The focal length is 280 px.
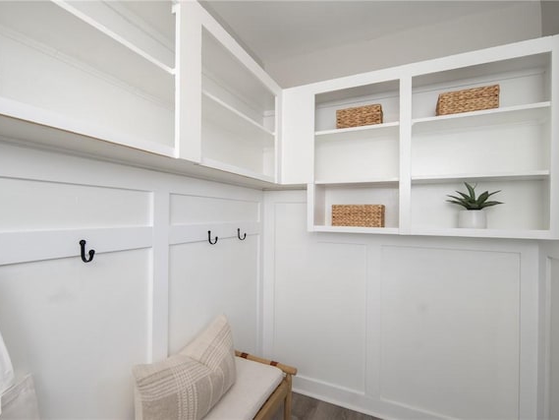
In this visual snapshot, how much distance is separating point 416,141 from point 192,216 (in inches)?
59.9

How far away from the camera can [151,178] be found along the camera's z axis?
133cm

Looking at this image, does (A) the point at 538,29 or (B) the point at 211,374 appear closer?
(B) the point at 211,374

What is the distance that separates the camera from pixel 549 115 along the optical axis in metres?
1.50

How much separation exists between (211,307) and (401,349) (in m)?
1.30

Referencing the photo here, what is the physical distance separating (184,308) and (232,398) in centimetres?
51

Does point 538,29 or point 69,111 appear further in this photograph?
point 538,29

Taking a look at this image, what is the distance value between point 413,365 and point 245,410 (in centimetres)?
121

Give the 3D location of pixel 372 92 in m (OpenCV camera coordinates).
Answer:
(0.65, -0.82, 2.02)

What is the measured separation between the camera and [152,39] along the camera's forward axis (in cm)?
137

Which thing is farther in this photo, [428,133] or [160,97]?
[428,133]

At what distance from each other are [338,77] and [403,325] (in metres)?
1.83

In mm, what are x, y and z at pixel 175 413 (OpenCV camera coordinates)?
(-416, 808, 1119)

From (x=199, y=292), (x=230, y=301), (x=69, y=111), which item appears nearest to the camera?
(x=69, y=111)

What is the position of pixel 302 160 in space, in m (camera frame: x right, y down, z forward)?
(0.15, -0.34, 1.96)

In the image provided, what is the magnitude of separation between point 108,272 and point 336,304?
1561 millimetres

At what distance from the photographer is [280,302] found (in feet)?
7.61

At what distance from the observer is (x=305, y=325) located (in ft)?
7.33

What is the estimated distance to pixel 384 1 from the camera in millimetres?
1685

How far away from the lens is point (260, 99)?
2109 mm

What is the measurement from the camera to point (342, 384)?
2.11 metres

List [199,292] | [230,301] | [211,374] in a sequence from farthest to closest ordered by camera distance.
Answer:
[230,301] > [199,292] > [211,374]

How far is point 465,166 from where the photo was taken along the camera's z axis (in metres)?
1.81
